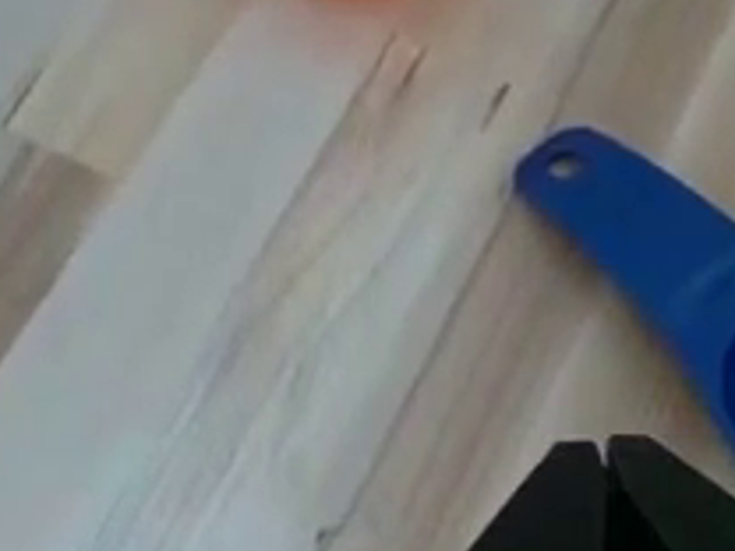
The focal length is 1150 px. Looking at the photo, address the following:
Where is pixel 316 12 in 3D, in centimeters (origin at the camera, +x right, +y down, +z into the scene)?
(-1.4, -7.9, 34.8)

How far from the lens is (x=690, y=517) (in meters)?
0.084

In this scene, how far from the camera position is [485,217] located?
32.1 cm

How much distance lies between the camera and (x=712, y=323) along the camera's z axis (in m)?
0.283

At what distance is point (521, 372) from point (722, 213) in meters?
0.076

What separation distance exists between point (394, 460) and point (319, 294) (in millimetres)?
50

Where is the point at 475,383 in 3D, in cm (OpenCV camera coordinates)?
(2.9, 2.9, 30.2)

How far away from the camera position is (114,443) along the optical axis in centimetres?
30.1

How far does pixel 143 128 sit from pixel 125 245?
36 millimetres

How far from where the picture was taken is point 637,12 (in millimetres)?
344

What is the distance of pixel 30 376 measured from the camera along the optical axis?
30.9 cm

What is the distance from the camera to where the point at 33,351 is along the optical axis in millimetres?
312

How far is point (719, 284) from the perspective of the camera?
0.286 metres

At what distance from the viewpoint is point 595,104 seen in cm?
33.3

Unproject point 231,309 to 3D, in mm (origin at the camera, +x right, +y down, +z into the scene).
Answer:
(-35, 9, 313)

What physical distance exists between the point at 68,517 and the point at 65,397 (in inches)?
1.24
